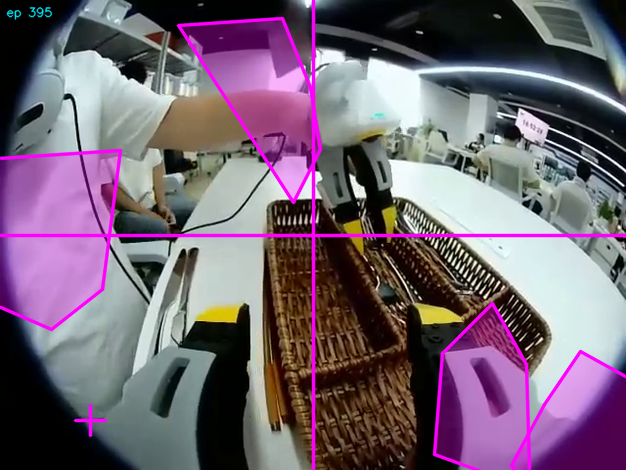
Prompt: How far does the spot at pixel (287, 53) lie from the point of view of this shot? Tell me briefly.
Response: Roughly 77.5 cm from the viewpoint.

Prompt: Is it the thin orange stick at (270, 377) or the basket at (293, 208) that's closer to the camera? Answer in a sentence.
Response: The thin orange stick is closest.

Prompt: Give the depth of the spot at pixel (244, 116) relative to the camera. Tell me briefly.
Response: 21.3 cm from the camera.

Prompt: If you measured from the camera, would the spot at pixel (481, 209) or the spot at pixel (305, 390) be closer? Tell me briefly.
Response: The spot at pixel (305, 390).

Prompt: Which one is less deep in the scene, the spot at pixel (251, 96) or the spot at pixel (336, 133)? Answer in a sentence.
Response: The spot at pixel (336, 133) is closest.

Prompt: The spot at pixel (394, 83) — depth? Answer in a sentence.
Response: The depth is 360.2 cm.

